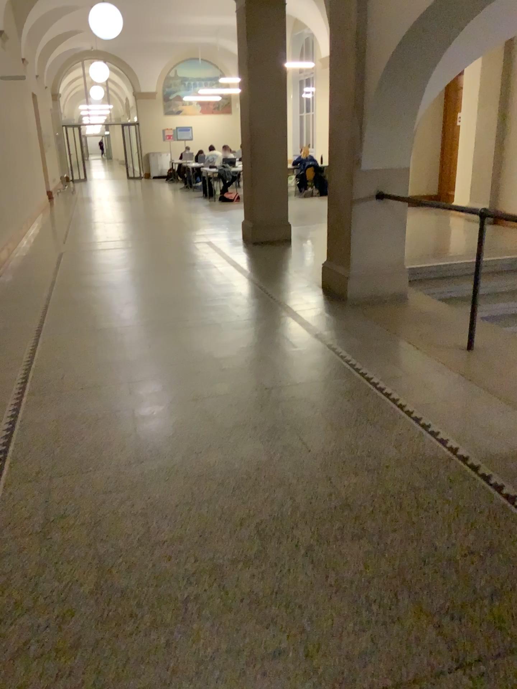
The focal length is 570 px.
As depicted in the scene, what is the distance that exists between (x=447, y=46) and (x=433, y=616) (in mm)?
3930

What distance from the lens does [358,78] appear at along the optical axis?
4.60 metres

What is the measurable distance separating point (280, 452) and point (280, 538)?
2.09ft

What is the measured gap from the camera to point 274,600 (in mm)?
1865

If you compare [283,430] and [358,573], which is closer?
[358,573]

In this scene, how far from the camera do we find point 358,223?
16.3 feet

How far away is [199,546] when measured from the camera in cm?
212

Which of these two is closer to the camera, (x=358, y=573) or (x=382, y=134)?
(x=358, y=573)

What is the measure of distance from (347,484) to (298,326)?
216 centimetres

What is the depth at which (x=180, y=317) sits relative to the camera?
4.75 m

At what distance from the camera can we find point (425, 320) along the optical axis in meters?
4.53

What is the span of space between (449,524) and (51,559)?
4.92ft

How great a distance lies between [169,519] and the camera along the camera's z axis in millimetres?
2285

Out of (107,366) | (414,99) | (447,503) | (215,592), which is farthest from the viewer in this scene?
(414,99)

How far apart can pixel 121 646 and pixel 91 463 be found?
1.12m

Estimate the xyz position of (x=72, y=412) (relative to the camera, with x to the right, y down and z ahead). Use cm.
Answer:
(-104, 42, 322)

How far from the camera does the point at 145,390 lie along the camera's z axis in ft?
11.4

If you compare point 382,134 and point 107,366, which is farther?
point 382,134

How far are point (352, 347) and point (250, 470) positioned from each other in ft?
5.49

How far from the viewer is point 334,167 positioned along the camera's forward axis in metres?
4.92

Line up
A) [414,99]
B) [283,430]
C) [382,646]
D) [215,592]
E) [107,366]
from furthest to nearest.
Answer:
[414,99]
[107,366]
[283,430]
[215,592]
[382,646]

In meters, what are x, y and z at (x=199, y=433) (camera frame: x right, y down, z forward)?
(-0.30, 0.50, 2.95)

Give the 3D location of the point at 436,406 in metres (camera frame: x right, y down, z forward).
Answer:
(0.98, 0.38, 3.12)
